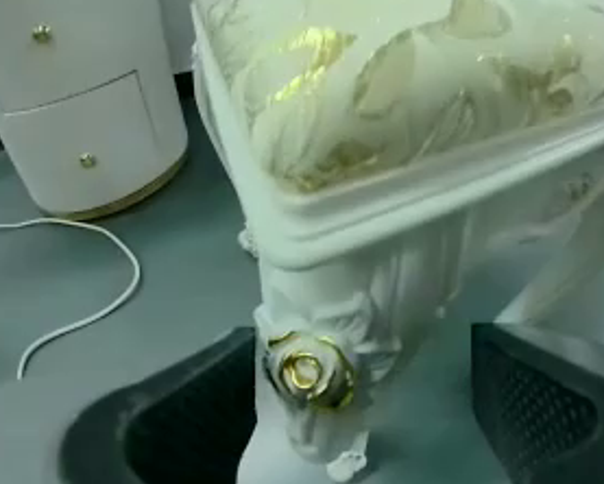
As the crow flies, the surface at (81, 90) to the surface at (116, 121) is 86 mm.
Between the surface at (77, 175) and the surface at (81, 90), the one that comes first in depth is the surface at (81, 90).
The distance from the camera to the surface at (79, 297) is 541 mm.
The surface at (153, 352) has a depth from the camera of 478 mm.
